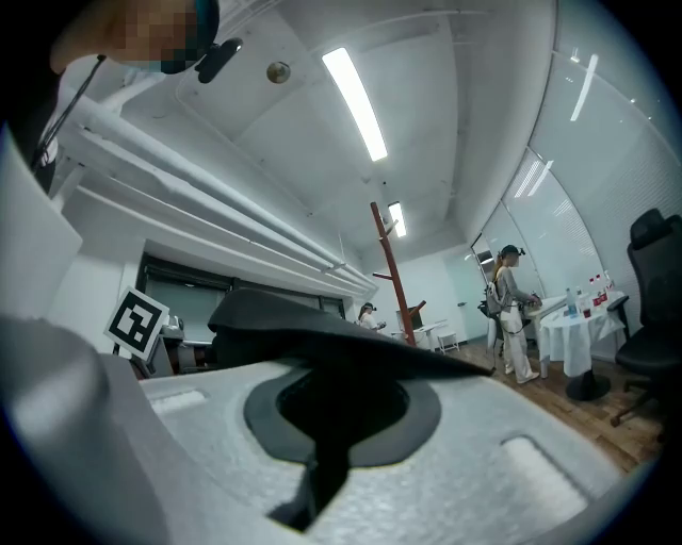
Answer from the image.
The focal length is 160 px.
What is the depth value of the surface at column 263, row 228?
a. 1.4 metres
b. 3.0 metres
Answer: a. 1.4 metres
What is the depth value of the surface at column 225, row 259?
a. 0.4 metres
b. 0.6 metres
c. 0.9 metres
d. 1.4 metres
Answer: d. 1.4 metres
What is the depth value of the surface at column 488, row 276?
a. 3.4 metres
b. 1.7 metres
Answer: a. 3.4 metres
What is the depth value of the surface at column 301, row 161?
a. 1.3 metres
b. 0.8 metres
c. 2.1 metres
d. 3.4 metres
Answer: c. 2.1 metres
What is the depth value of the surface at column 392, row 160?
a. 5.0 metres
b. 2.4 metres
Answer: b. 2.4 metres
